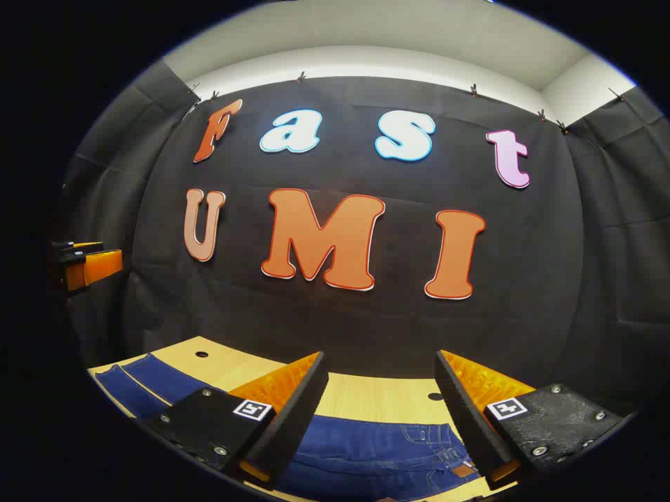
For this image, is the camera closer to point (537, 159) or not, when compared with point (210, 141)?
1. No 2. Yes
2
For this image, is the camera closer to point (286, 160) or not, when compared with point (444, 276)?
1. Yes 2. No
2
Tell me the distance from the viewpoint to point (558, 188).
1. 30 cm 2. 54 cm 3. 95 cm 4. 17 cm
2
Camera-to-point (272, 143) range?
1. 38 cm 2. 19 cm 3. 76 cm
3
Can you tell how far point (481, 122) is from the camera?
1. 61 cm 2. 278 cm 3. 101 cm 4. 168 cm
1
